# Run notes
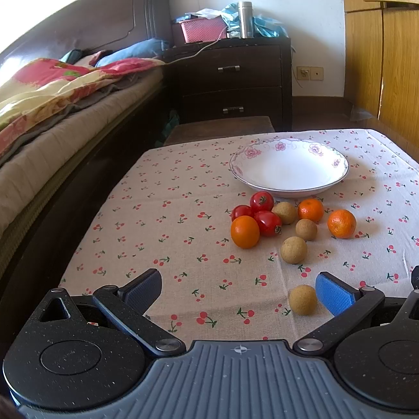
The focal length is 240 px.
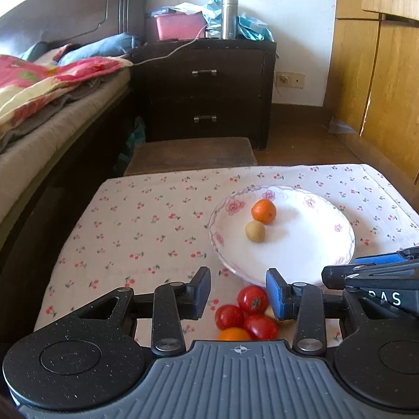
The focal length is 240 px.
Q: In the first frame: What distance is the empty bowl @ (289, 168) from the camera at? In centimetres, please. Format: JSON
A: {"value_cm": 39.7}
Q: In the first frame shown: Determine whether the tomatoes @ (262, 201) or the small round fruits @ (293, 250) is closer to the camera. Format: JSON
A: {"value": "small round fruits"}
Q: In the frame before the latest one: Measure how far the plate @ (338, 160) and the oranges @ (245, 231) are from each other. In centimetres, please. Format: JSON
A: {"value_cm": 21.6}
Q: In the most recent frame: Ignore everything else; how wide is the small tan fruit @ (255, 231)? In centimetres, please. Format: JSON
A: {"value_cm": 2.6}
